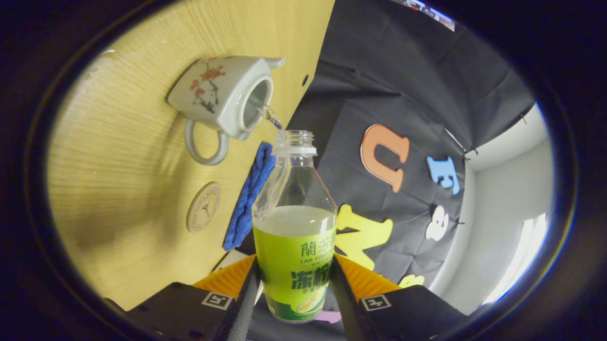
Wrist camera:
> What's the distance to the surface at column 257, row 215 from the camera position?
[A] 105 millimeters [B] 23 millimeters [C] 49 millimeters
A
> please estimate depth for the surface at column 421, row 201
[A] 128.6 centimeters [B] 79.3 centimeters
B
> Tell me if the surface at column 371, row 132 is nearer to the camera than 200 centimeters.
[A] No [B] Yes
B
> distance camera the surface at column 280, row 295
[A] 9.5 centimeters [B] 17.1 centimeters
A
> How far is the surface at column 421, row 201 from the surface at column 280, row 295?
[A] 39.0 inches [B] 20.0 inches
A
